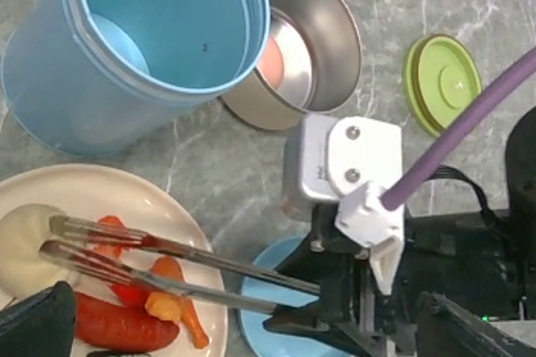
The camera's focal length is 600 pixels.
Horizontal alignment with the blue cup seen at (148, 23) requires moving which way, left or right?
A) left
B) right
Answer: A) left
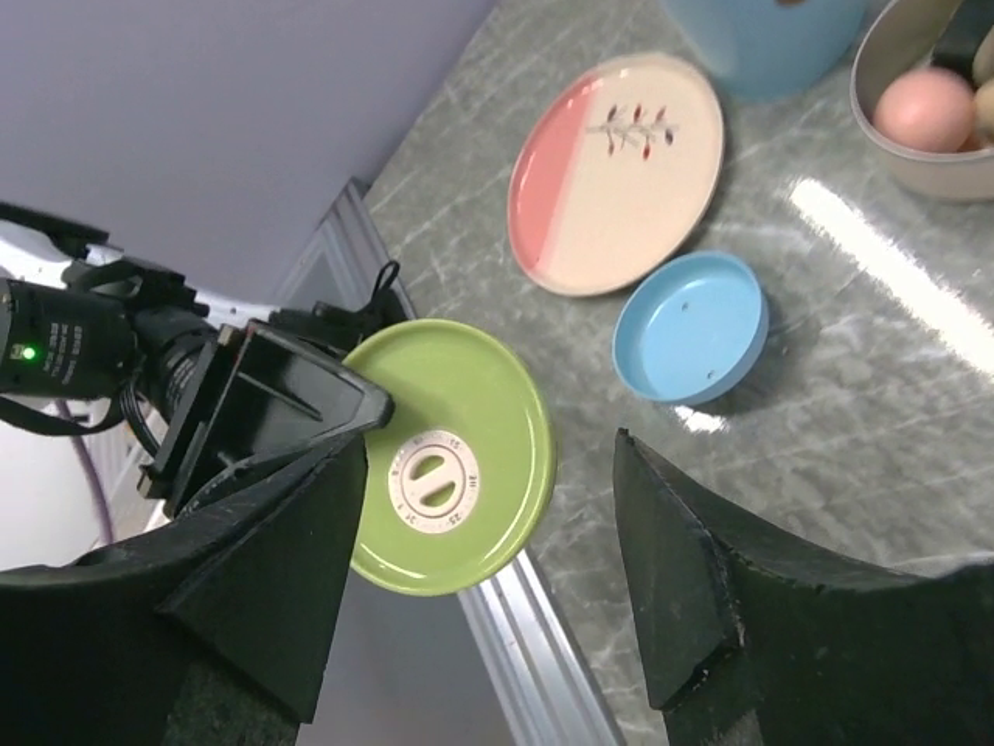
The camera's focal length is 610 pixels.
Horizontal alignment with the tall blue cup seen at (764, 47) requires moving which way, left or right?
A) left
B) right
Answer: B) right
